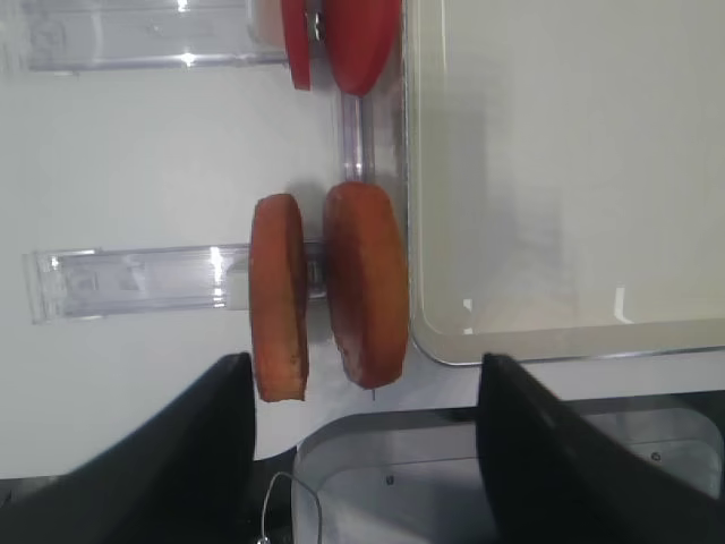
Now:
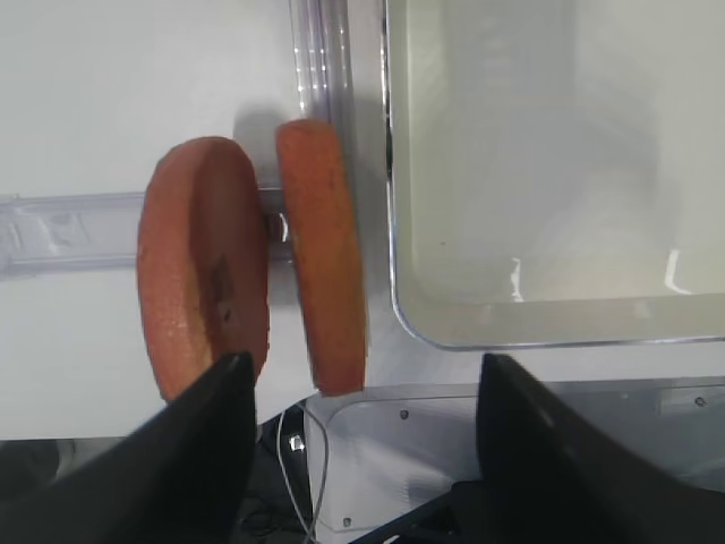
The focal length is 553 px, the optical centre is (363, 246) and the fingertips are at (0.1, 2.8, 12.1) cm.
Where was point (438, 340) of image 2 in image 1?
[443, 358]
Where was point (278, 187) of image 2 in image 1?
[316, 240]
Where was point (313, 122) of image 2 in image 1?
[360, 183]
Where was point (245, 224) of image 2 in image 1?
[302, 261]
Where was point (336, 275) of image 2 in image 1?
[390, 277]
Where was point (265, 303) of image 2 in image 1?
[305, 336]
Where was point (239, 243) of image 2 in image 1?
[301, 271]
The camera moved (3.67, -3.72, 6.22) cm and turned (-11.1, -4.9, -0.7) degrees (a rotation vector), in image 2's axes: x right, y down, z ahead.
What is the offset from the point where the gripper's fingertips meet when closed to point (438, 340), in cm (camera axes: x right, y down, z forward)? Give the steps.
Same point in image 1: (443, 358)
Lens distortion: small
Without the rotation = (443, 358) rotated by (11.1, 4.9, 0.7) degrees = (489, 251)
Parallax in y = 251 − 340 = -89 px
Pixels from centre = 251 − 246 = 5 px
Depth = (focal length × move down − pixels from centre × move ahead) / parallax = (553 × (-3.72) − 5 × 6.22) / (-89) = (-2057.16 − 31.1) / (-89) = -2088.26 / (-89) = 23.5 cm
Right of the camera = (x − centre x) × depth / focal length = (438 − 363) × 23.5 / 553 = 3.2 cm
Down from the camera = (y − centre y) × depth / focal length = (340 − 246) × 23.5 / 553 = 4.0 cm
Offset = (right, down, depth) − fingertips = (3.2, 4.0, 23.5) − (0.1, 2.8, 12.1) = (3.1, 1.2, 11.4) cm
Between the fingers? no
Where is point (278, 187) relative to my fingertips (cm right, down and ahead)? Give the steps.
Same point in image 1: (316, 240)
Lens distortion: small
Without the rotation = (316, 240) rotated by (11.1, 4.9, 0.7) degrees = (364, 131)
Parallax in x = 364 − 278 = 86 px
Pixels from centre = 364 − 363 = 1 px
Depth = (focal length × move right − pixels from centre × move ahead) / parallax = (553 × 3.67 − 1 × 6.22) / 86 = (2029.51 − 6.22) / 86 = 2023.29 / 86 = 23.5 cm
Right of the camera = (x − centre x) × depth / focal length = (278 − 363) × 23.5 / 553 = -3.6 cm
Down from the camera = (y − centre y) × depth / focal length = (187 − 246) × 23.5 / 553 = -2.5 cm
Offset = (right, down, depth) − fingertips = (-3.6, -2.5, 23.5) − (0.1, 2.8, 12.1) = (-3.7, -5.3, 11.4) cm
Between the fingers? no
